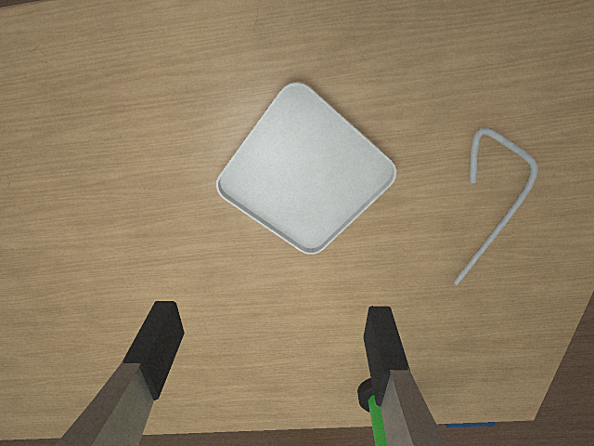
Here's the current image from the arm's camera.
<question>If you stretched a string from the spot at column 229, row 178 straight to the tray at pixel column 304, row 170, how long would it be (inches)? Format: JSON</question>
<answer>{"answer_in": 3.4}</answer>
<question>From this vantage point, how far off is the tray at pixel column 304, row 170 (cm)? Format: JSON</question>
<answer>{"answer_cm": 35.0}</answer>
